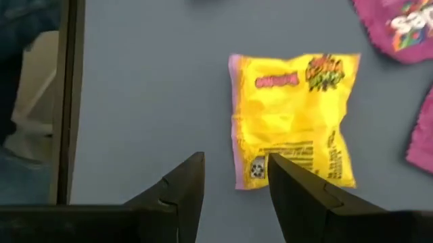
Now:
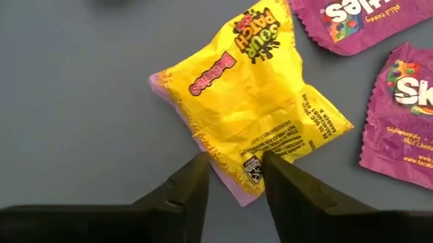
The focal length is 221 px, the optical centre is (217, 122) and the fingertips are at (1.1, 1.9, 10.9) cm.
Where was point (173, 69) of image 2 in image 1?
[253, 60]
